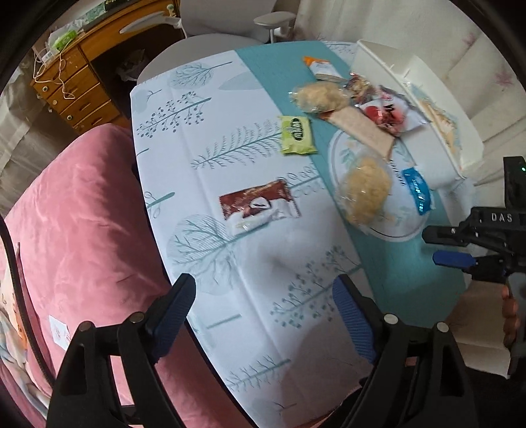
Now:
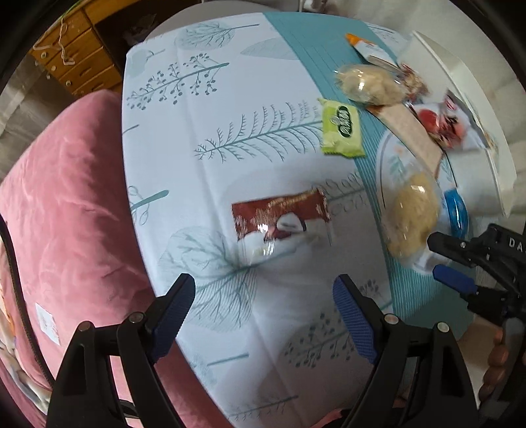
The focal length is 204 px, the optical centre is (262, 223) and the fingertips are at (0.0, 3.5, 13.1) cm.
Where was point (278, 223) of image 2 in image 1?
[251, 204]
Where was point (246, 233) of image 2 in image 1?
[230, 214]
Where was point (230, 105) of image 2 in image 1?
[214, 130]
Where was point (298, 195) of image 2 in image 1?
[265, 185]
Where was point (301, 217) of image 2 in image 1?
[267, 199]
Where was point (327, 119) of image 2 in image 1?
[284, 130]
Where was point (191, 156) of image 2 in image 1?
[188, 167]
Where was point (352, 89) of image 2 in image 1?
[304, 104]
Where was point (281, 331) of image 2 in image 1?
[265, 291]
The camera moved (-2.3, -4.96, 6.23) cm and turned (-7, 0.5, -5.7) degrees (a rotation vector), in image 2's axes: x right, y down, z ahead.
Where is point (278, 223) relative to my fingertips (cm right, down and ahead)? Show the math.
Same point in image 1: (251, 204)
Lens distortion: small
Corrected for the turn = (251, 204) rotated by (7, -0.5, 5.7) degrees = (252, 177)
Parallax in y = 177 - 223 = -46 px
Pixels from centre = 177 - 223 = -46 px
Depth = (focal length * move down - pixels from centre * move ahead) / parallax = (204 * (-4.96) - (-46) * 6.23) / (-46) = (-1011.84 - (-286.58)) / (-46) = -725.26 / (-46) = 15.8 cm
Right of the camera = (x - centre x) * depth / focal length = (278 - 262) * 15.8 / 204 = 1.2 cm
Down from the camera = (y - centre y) * depth / focal length = (223 - 223) * 15.8 / 204 = 0.0 cm
Offset = (right, down, depth) - fingertips = (1.2, 0.0, 15.8) - (0.0, 3.5, 13.1) = (1.2, -3.5, 2.7) cm
Between the fingers? no
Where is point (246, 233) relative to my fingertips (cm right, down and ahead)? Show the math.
Same point in image 1: (230, 214)
Lens distortion: small
Corrected for the turn = (230, 214) rotated by (7, -0.5, 5.7) degrees = (230, 185)
Parallax in y = 185 - 233 = -48 px
Pixels from centre = 185 - 223 = -38 px
Depth = (focal length * move down - pixels from centre * move ahead) / parallax = (204 * (-4.96) - (-38) * 6.23) / (-48) = (-1011.84 - (-236.74)) / (-48) = -775.1 / (-48) = 16.1 cm
Right of the camera = (x - centre x) * depth / focal length = (246 - 262) * 16.1 / 204 = -1.3 cm
Down from the camera = (y - centre y) * depth / focal length = (233 - 223) * 16.1 / 204 = 0.8 cm
Offset = (right, down, depth) - fingertips = (-1.3, 0.8, 16.1) - (0.0, 3.5, 13.1) = (-1.3, -2.7, 3.0) cm
Between the fingers? no
